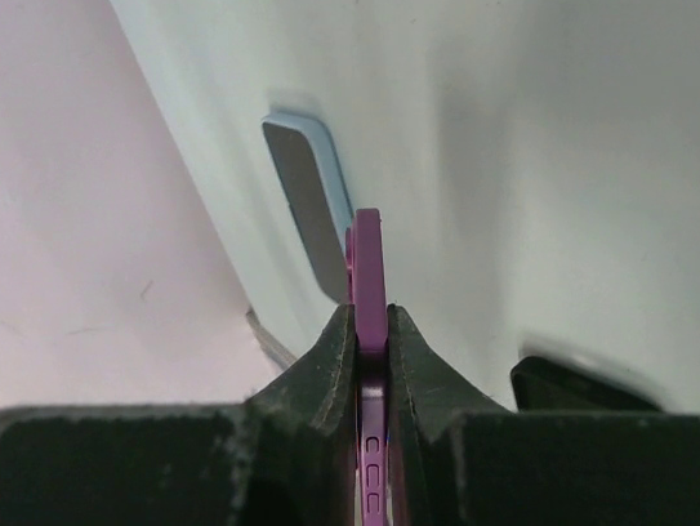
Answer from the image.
From the lens, the point at (x=325, y=233) is about 14 inches away.
The distance of the point at (x=337, y=266) from the point at (x=103, y=177) is about 18 inches.
The distance between the camera and the point at (x=103, y=177) comes out to 26 inches.
For the point at (x=548, y=389) versus the point at (x=182, y=331), the deeper object is the point at (x=182, y=331).
